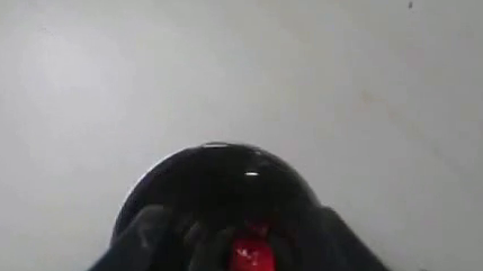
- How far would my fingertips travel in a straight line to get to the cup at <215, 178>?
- 6.1 centimeters
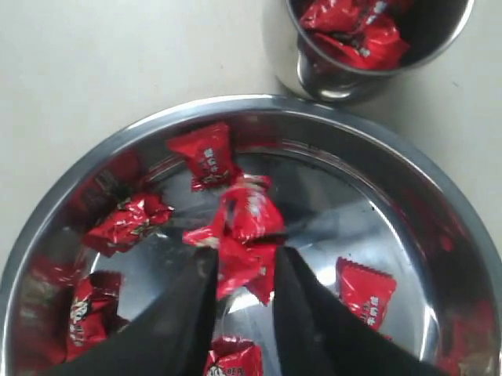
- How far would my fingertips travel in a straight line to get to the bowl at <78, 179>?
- 9.2 centimeters
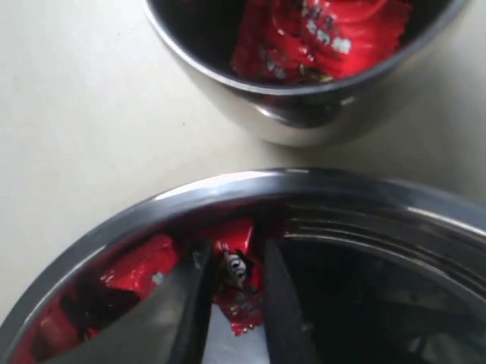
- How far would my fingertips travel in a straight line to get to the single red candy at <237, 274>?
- 0.9 centimeters
